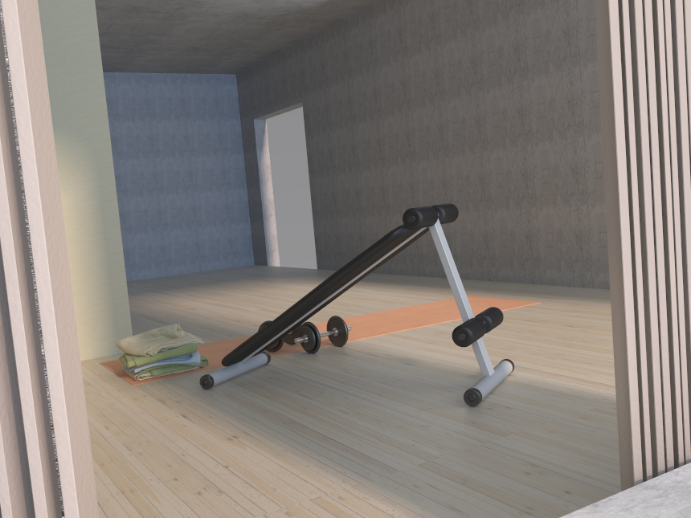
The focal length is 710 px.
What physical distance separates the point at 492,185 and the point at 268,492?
4529 millimetres

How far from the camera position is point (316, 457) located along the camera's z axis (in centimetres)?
224

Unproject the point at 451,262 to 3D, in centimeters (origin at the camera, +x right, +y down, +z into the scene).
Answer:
(42, 1, 286)

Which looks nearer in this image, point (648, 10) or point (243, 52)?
point (648, 10)

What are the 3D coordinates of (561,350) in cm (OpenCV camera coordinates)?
(103, 44, 342)

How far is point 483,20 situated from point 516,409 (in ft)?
14.0

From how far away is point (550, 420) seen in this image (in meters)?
2.42

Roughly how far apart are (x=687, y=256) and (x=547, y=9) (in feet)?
14.9

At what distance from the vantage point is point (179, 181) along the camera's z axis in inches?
387

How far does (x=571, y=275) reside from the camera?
5473 mm

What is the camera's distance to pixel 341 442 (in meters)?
2.36

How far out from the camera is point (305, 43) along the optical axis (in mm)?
8463

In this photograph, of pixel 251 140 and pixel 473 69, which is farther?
pixel 251 140

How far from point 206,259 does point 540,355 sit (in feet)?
24.0

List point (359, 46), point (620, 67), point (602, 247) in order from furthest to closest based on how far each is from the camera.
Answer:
1. point (359, 46)
2. point (602, 247)
3. point (620, 67)

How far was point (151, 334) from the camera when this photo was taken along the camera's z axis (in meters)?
3.72

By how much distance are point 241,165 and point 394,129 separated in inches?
147

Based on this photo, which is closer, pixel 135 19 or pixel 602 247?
pixel 602 247

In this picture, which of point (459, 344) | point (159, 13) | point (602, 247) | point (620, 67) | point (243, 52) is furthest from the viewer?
point (243, 52)

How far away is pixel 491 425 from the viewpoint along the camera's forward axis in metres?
2.42

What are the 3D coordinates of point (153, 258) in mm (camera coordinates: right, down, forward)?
(-2620, -11, 9674)

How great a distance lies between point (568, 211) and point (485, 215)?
900 mm

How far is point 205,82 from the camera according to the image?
10007 mm
